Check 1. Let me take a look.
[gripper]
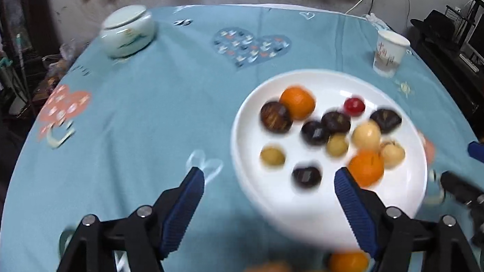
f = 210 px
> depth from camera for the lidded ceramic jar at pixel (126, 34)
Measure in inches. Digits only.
13.4
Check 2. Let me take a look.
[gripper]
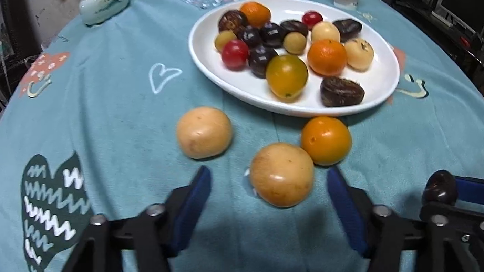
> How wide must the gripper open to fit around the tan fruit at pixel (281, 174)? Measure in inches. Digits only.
1.7
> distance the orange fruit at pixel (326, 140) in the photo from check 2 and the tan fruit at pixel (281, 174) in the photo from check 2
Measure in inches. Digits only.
1.7
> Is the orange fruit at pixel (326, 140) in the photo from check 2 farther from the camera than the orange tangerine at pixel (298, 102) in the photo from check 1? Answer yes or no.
no
